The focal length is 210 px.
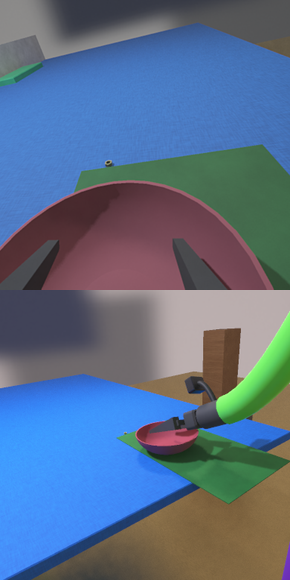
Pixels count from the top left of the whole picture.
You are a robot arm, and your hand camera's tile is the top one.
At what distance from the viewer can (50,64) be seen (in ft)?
4.194

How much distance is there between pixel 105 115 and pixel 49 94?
36.1cm

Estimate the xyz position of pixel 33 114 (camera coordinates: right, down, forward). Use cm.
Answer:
(-30.2, -8.1, 54.6)

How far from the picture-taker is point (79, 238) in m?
0.183

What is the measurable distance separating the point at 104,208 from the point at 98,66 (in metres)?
0.834

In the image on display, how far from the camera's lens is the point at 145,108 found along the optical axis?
1.461 ft

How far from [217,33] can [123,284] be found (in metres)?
1.081

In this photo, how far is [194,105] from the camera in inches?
16.28

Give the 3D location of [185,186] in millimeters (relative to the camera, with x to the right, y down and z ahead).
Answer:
(45, 46, 240)

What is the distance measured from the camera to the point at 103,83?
0.667 m

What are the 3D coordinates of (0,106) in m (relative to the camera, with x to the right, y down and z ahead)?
(-0.499, -0.132, 0.687)

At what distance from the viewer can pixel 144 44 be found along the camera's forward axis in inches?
45.32

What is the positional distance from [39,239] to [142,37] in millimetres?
1462

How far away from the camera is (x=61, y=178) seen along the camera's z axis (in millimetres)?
294

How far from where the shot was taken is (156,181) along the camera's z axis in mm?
254

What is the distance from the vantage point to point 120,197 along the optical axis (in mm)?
190
